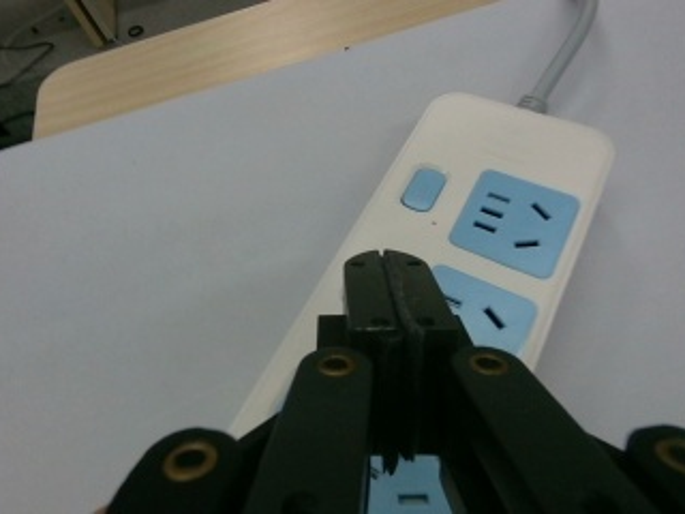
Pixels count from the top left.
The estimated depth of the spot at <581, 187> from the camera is 6.1 inches.
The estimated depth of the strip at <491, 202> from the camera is 6.2 inches.
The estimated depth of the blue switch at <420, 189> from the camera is 6.5 inches.
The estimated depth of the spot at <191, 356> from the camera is 7.0 inches.
